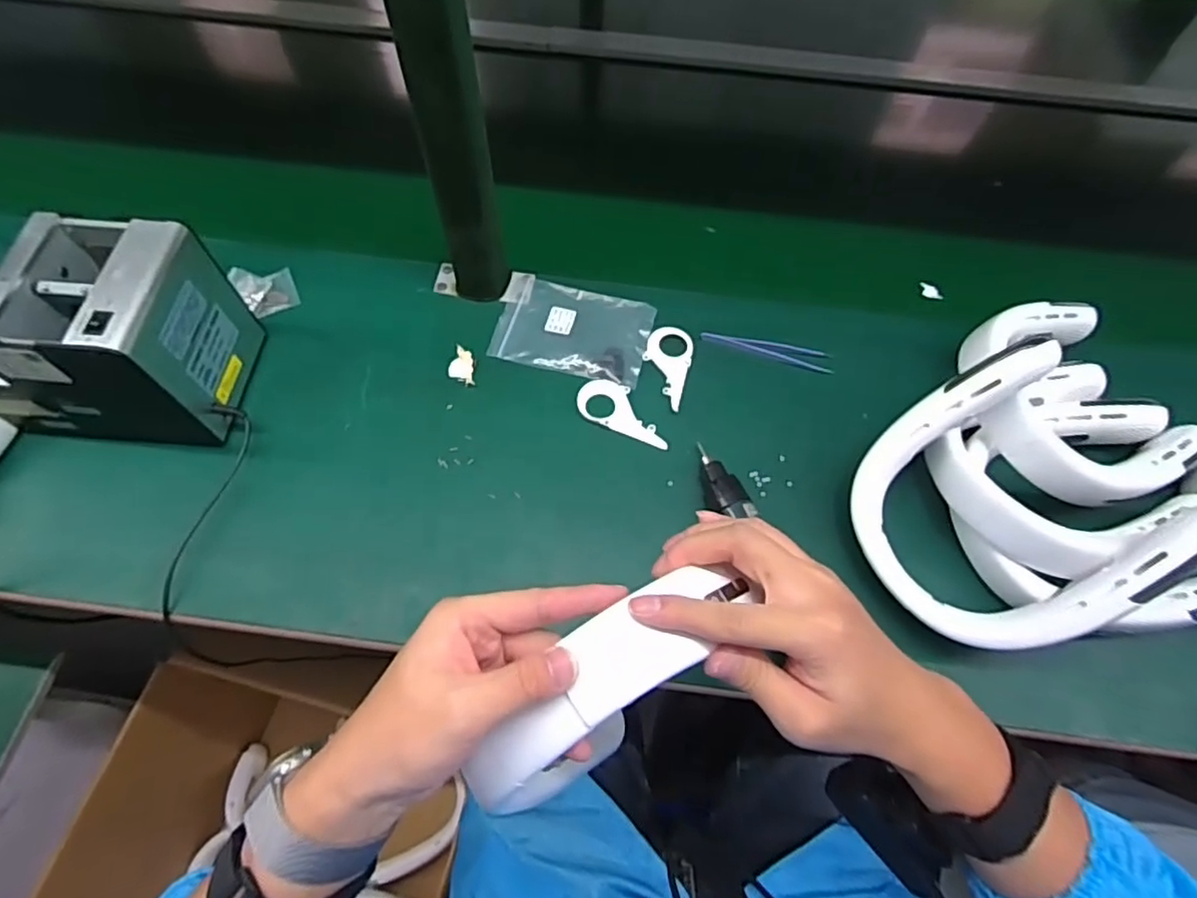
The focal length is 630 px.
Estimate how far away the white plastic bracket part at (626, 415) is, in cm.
58.7
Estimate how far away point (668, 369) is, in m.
0.61
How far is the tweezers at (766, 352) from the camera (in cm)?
61.8
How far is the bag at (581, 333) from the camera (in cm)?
63.0
